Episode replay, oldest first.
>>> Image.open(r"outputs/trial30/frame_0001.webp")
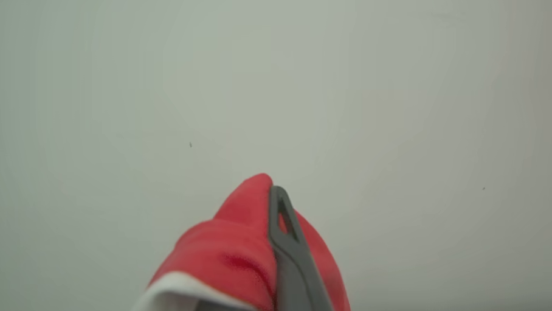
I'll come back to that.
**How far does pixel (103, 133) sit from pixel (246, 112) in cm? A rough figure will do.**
Around 24 cm.

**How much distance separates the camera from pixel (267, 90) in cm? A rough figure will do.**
Around 51 cm.

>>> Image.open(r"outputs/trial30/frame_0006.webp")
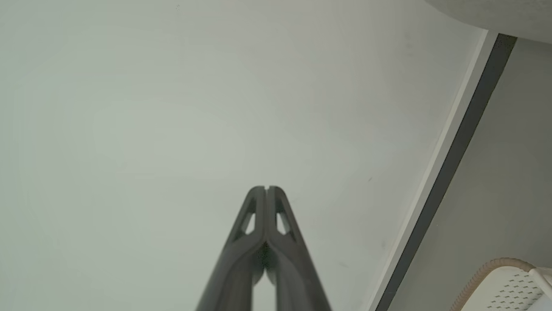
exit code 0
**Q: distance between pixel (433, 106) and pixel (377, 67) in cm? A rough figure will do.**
Around 15 cm.

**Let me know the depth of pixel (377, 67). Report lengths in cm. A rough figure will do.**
Around 59 cm.

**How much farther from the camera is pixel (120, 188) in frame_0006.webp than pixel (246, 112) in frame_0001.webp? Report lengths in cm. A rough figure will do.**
12 cm.

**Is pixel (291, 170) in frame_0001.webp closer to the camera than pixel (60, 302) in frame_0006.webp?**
Yep.

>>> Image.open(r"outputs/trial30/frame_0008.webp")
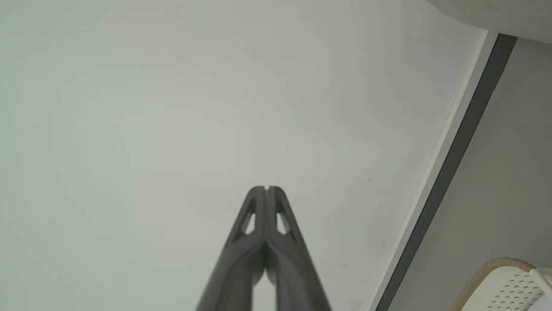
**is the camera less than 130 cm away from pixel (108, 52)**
Yep.

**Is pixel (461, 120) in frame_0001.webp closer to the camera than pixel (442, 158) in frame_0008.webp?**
Yep.

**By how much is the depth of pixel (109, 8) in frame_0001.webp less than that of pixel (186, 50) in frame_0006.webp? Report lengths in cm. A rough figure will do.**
8 cm.

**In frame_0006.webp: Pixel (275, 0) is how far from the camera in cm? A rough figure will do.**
Around 53 cm.

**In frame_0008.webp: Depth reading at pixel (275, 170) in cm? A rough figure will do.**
Around 65 cm.

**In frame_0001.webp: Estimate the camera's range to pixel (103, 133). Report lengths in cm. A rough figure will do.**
Around 50 cm.

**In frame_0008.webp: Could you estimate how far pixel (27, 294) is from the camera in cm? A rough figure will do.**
Around 72 cm.

